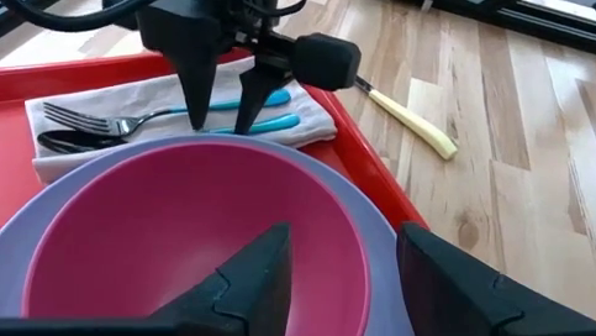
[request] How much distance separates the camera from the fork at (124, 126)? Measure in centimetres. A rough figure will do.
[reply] About 34 cm.
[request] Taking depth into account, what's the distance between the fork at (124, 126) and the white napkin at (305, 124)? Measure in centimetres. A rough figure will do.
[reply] About 15 cm.
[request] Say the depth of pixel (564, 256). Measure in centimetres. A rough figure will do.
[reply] About 33 cm.
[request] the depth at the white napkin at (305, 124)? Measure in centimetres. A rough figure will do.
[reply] About 37 cm.
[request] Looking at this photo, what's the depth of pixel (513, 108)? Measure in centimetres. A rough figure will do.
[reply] About 46 cm.
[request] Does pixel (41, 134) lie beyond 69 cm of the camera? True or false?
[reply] False.
